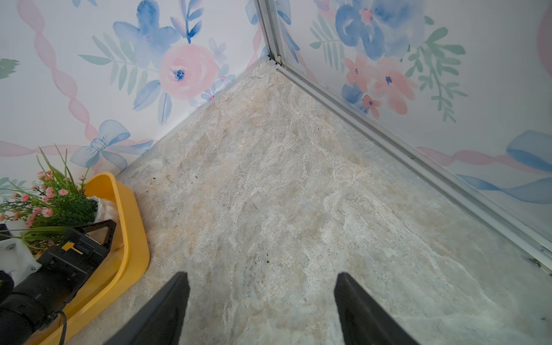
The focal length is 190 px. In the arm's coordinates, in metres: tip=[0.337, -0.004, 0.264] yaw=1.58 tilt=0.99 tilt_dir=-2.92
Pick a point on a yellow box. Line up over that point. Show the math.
Yellow box: at (123, 266)
Where the gripper would land: (313, 284)
Error right in the image: about -0.298 m
Error up in the image: about 0.021 m
Image right, in the arm's axes = (cos(yaw), sin(yaw)) = (cos(1.58), sin(1.58)) = (-0.009, 1.000)
Image up, in the arm's axes = (-sin(yaw), cos(yaw)) = (-1.000, -0.009)
Move = error right * image right + error up * image up = -0.298 * (-0.009, 1.000) + 0.021 * (-1.000, -0.009) = (-0.018, -0.298) m
Goal = tip + move = (0.337, -0.004) + (-0.018, -0.298) = (0.319, -0.302) m
Distance to move = sqrt((-0.018)^2 + (-0.298)^2) = 0.299 m
Lined up already (within 0.02 m)? 0.299 >= 0.02, so no
